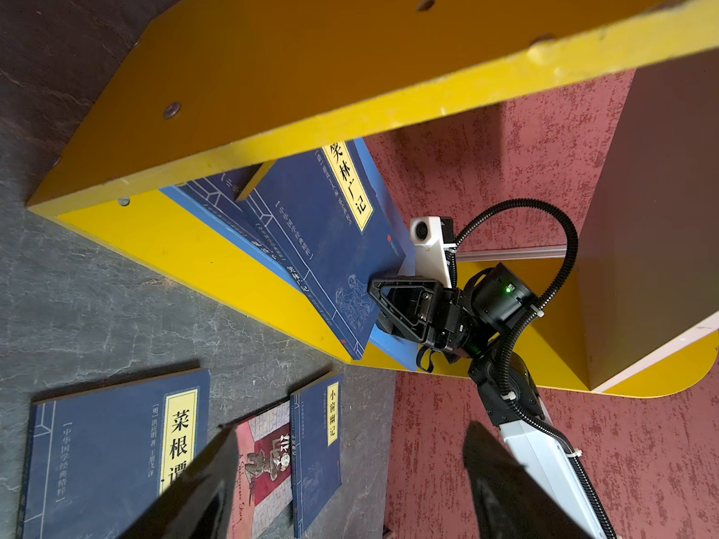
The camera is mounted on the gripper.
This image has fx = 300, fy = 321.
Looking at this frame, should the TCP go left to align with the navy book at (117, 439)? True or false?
True.

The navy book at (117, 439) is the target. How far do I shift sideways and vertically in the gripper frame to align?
Left by 0.184 m / down by 0.134 m.

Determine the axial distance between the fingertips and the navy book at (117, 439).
0.099 m.

